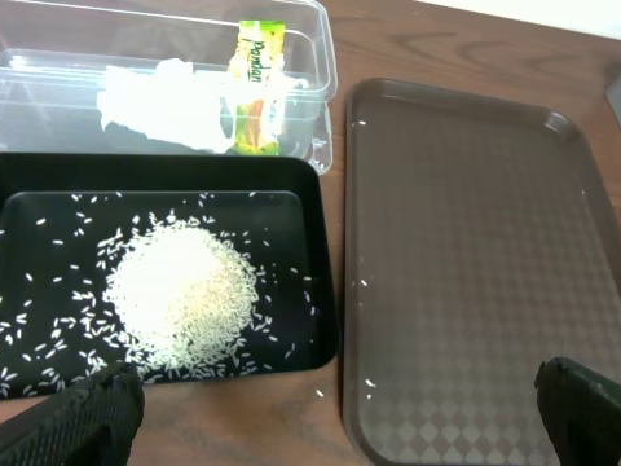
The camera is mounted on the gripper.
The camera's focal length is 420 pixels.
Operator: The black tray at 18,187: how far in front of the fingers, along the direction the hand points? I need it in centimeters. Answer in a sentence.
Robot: The gripper's remaining advance to be level with the black tray at 18,187 is 25.9 cm.
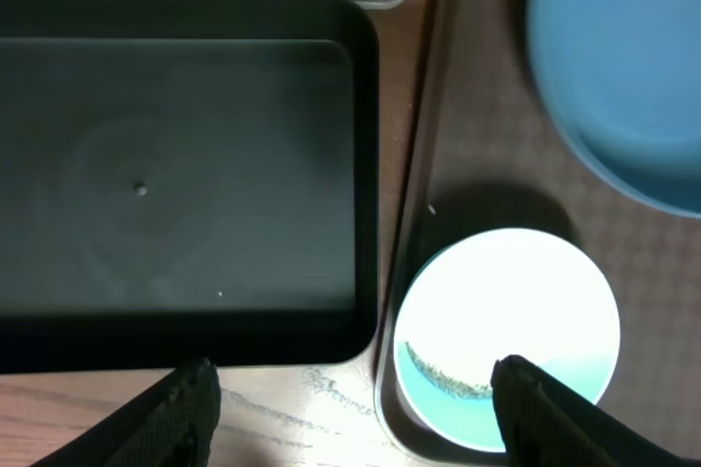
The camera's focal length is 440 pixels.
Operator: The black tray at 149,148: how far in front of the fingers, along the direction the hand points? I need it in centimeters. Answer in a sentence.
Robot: The gripper's remaining advance to be level with the black tray at 149,148 is 17.5 cm.
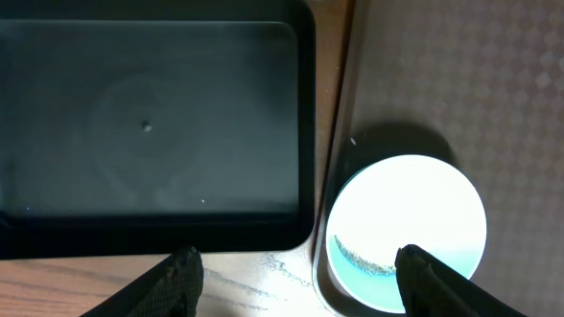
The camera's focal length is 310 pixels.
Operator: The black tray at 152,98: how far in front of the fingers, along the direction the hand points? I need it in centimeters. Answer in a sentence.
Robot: The gripper's remaining advance to be level with the black tray at 152,98 is 17.5 cm.
